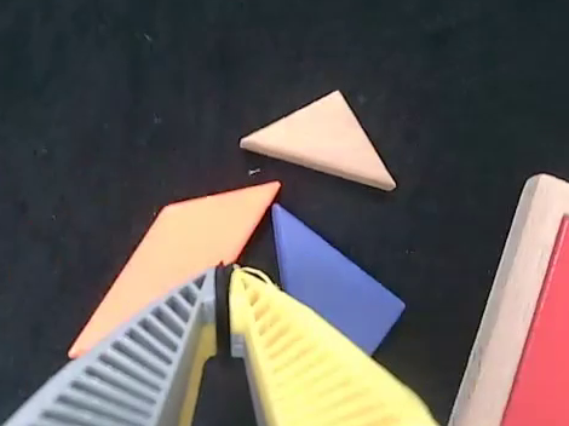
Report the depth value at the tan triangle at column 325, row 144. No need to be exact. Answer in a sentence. The distance from the camera to the tan triangle at column 325, row 144 is 17 cm.
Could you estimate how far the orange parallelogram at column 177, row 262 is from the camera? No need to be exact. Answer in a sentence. Measured from the camera, the orange parallelogram at column 177, row 262 is 15 cm away.
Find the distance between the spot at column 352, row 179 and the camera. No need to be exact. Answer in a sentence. Relative to the camera, the spot at column 352, row 179 sits at a depth of 17 cm.
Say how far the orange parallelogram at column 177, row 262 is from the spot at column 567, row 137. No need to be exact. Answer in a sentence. As the crow flies, the orange parallelogram at column 177, row 262 to the spot at column 567, row 137 is 13 cm.
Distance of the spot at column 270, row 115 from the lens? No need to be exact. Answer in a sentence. The range from the camera to the spot at column 270, row 115 is 17 cm.
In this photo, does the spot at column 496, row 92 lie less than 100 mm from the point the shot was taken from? no
